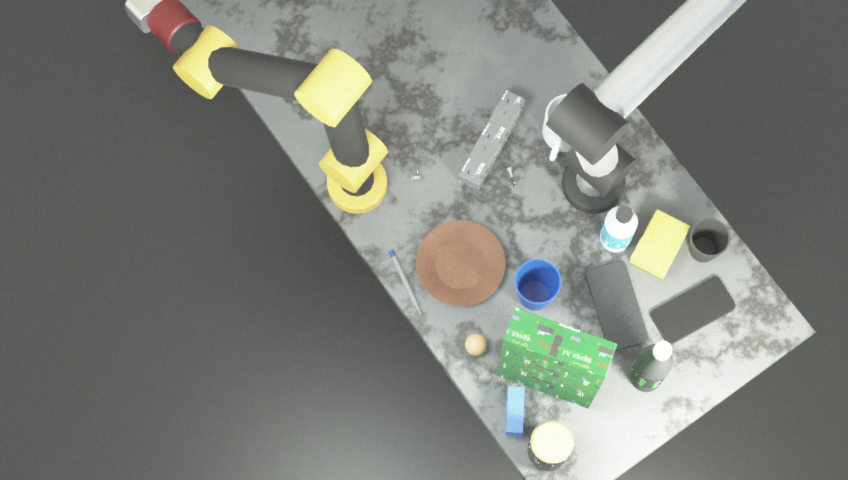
How far does the can near (550, 445) sit from the ball near (476, 344)?
(A) 0.14 m
(B) 0.09 m
(C) 0.24 m
(D) 0.40 m

C

Tell me: the spot at (732, 202) or the box near (554, 358), which is nearer the camera?
(A) the box near (554, 358)
(B) the spot at (732, 202)

A

Which one is closer up, the spot at (782, 14) or the ball near (476, 344)?
(A) the ball near (476, 344)
(B) the spot at (782, 14)

A

Looking at this photo, what's the depth of the can near (550, 445)?
(A) 2.82 m
(B) 1.13 m
(C) 1.79 m
(D) 4.44 m

A

Please tell me the depth of the spot at (525, 280) as seen from the camera.
(A) 2.99 m
(B) 6.23 m
(C) 13.02 m

A

